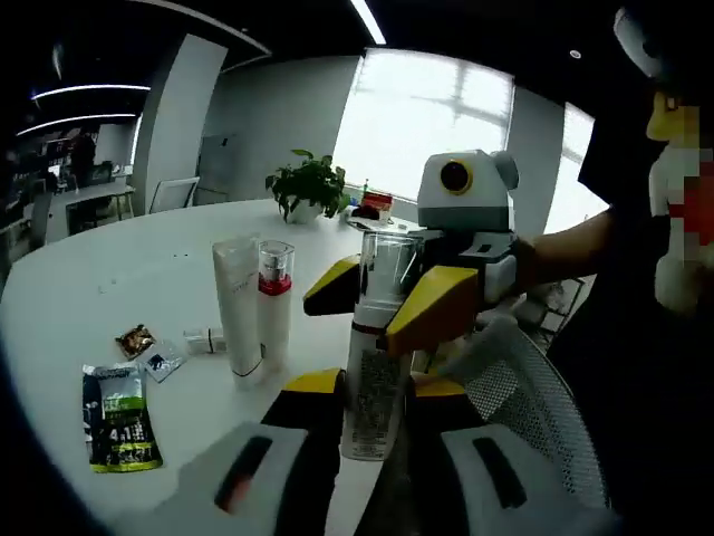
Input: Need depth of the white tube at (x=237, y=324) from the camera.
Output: 0.20 m
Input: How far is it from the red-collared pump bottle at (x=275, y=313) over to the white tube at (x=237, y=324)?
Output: 0.06 m
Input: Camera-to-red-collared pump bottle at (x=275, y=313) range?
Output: 0.25 m
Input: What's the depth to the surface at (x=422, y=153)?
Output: 2.20 m
